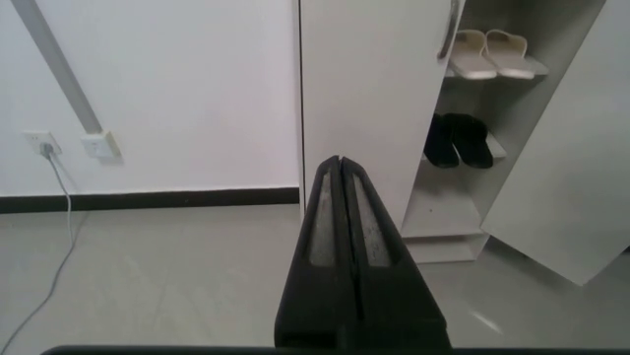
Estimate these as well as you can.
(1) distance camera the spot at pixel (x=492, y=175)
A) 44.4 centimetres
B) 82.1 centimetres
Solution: B
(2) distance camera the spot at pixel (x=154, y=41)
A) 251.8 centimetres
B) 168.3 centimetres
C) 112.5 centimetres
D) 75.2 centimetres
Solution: D
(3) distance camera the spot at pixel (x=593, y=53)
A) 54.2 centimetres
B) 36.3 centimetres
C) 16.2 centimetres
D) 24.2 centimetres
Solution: A
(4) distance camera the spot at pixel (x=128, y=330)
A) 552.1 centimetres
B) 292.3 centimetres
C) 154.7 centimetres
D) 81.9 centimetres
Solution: D
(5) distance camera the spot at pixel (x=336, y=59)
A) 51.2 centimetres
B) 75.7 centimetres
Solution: A
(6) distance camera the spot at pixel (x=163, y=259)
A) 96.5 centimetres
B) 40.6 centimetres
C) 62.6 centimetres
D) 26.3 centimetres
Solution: A
